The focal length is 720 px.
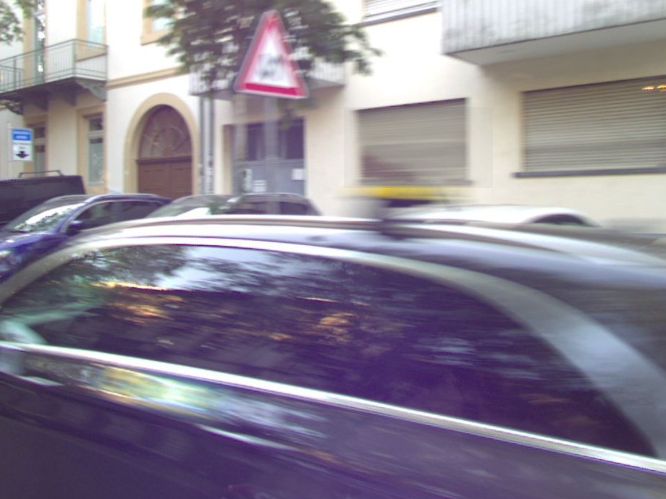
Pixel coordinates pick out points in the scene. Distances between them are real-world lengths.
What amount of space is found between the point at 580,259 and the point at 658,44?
32.3ft

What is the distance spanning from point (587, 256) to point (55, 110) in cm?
1994

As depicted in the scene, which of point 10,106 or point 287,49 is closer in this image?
point 287,49

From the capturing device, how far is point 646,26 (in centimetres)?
935

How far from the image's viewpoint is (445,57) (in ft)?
35.5

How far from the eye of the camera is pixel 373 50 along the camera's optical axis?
26.3 ft

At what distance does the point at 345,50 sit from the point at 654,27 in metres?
4.16

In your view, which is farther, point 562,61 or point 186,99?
point 186,99

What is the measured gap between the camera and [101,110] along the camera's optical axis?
18.1 m

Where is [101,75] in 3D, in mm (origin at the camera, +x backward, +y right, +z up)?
(-17992, -5977, 4360)

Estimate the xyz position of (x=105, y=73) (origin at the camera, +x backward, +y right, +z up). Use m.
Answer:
(-17.92, -5.85, 4.40)

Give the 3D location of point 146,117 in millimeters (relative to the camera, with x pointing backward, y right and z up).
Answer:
(-17104, -4535, 3127)

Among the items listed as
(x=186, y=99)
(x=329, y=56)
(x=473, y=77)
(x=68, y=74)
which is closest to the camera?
(x=329, y=56)

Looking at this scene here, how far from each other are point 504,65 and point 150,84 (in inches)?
349

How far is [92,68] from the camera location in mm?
18264

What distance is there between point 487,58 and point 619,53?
1812 millimetres

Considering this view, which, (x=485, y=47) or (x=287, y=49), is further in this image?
(x=485, y=47)

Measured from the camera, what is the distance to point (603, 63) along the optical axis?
10.6 meters

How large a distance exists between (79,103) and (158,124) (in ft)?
7.74

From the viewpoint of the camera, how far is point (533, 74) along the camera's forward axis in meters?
11.2

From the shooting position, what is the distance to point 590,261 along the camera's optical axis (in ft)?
5.21

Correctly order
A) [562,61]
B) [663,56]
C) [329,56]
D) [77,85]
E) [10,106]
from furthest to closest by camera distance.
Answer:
[10,106]
[77,85]
[562,61]
[663,56]
[329,56]

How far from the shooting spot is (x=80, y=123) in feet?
61.5
